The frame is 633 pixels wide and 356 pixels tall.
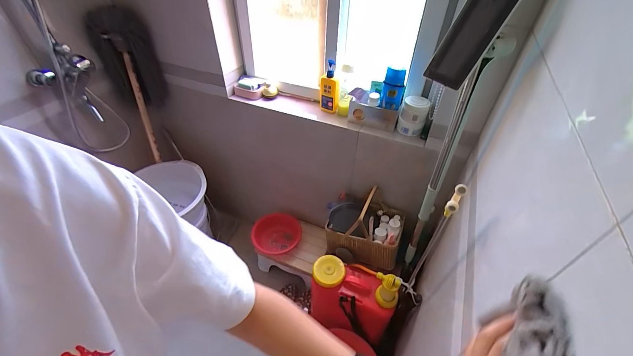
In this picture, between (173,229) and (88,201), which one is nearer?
(88,201)

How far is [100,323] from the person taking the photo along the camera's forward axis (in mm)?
203

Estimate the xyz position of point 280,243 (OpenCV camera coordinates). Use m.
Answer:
(-0.182, 0.328, 1.407)

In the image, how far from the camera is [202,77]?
1.223m

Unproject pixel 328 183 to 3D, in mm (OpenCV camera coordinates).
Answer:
(55, 26, 1288)

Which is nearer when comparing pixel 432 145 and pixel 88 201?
pixel 88 201

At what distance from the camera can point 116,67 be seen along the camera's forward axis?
3.952 ft

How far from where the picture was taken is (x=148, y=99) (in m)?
1.346

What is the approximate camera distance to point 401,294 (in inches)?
45.64

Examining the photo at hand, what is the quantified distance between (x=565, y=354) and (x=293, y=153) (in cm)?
109.4

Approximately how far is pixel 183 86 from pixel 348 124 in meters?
0.788

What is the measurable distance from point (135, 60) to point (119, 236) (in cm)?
127.4

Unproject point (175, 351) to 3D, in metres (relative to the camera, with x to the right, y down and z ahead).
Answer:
(-0.594, 0.733, 1.183)

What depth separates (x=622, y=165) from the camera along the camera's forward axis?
0.638 m

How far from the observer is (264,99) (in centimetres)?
121.0

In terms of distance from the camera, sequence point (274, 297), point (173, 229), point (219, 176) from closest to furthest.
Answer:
1. point (173, 229)
2. point (274, 297)
3. point (219, 176)

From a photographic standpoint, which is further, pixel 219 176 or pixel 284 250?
pixel 219 176

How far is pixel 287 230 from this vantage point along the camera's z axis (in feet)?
4.654

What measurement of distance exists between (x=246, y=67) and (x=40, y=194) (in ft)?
3.933

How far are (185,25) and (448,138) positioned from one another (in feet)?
3.604

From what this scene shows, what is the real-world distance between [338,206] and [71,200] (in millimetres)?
994

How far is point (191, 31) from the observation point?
1139 millimetres

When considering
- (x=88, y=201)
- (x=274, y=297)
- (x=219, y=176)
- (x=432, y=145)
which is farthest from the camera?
(x=219, y=176)
